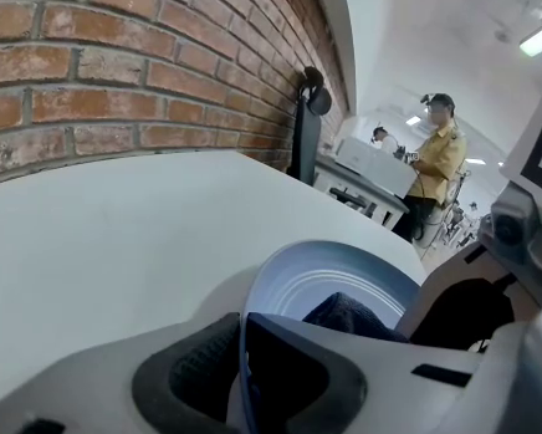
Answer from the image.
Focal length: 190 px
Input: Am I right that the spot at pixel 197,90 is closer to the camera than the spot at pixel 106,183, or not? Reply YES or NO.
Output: NO.
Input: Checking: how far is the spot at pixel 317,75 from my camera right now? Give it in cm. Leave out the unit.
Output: 64.7
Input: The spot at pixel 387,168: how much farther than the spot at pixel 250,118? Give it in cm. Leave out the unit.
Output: 71.9
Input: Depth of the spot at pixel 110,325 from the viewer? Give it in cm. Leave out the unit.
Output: 8.4
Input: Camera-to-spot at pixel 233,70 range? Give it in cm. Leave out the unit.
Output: 41.3
